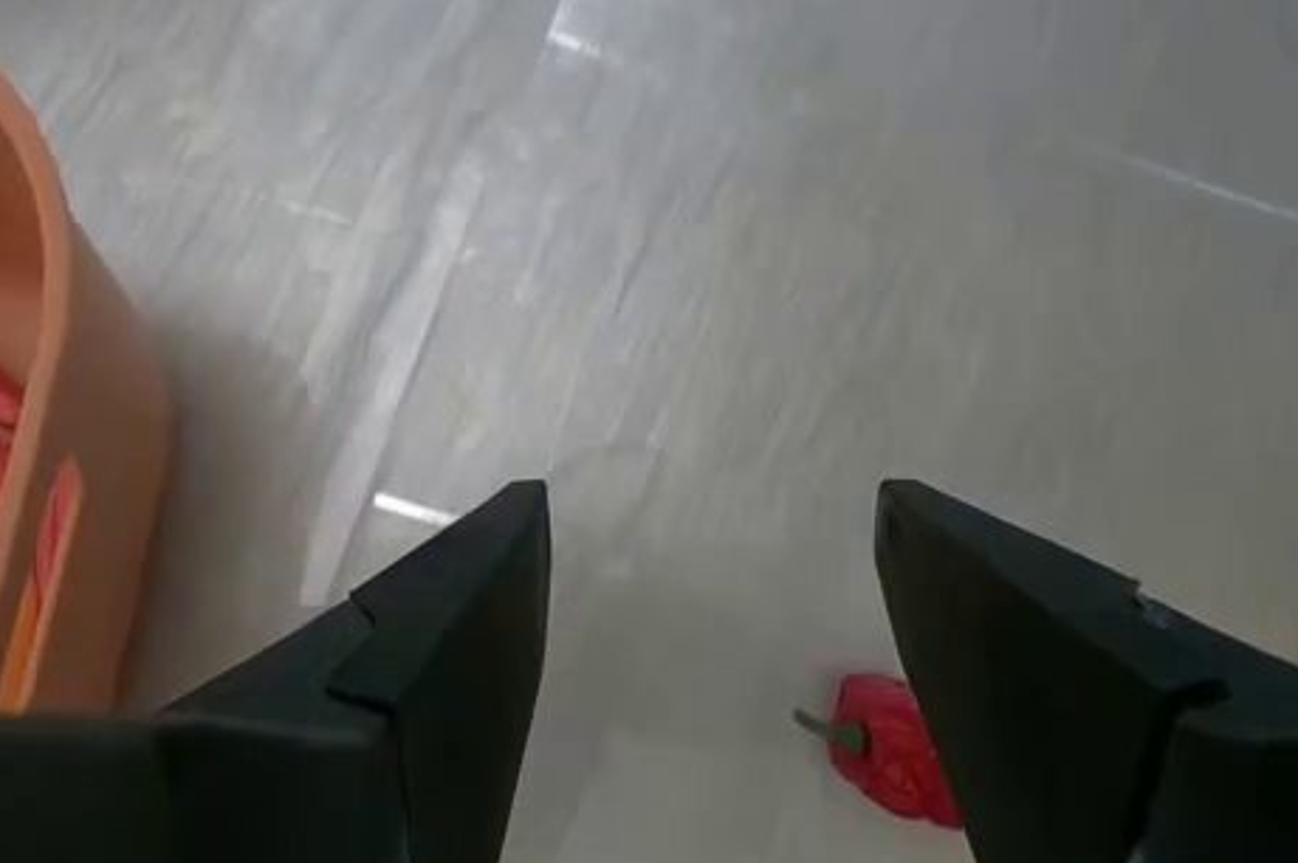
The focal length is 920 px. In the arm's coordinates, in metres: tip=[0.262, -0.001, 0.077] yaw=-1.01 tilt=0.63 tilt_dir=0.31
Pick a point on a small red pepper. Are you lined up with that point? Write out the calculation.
Small red pepper: at (890, 743)
Going straight down, the gripper lands at: (615, 573)
Offset right in the image ≈ 0.048 m
Offset up in the image ≈ -0.033 m
Image right, in the arm's axes = (cos(yaw), sin(yaw)) = (cos(-1.01), sin(-1.01)) = (0.532, -0.847)
Image up, in the arm's axes = (-sin(yaw), cos(yaw)) = (0.847, 0.532)
Move = offset right × image right + offset up × image up = 0.048 × (0.532, -0.847) + (-0.033) × (0.847, 0.532) = (-0.002, -0.058) m
Target = tip + move = (0.262, -0.001) + (-0.002, -0.058) = (0.260, -0.059) m
Length of the move = √((-0.002)² + (-0.058)²) = 0.058 m
Lined up (within 0.02 m)? 0.058 ≥ 0.02, so no
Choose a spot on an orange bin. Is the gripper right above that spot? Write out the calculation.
Orange bin: at (91, 399)
Going straight down, the gripper lands at: (615, 573)
Offset right in the image ≈ -0.080 m
Offset up in the image ≈ 0.019 m
Image right, in the arm's axes = (cos(yaw), sin(yaw)) = (cos(-1.01), sin(-1.01)) = (0.532, -0.847)
Image up, in the arm's axes = (-sin(yaw), cos(yaw)) = (0.847, 0.532)
Move = offset right × image right + offset up × image up = -0.080 × (0.532, -0.847) + 0.019 × (0.847, 0.532) = (-0.026, 0.078) m
Target = tip + move = (0.262, -0.001) + (-0.026, 0.078) = (0.236, 0.077) m
Length of the move = √((-0.026)² + 0.078²) = 0.082 m
Lined up (within 0.02 m)? 0.082 ≥ 0.02, so no
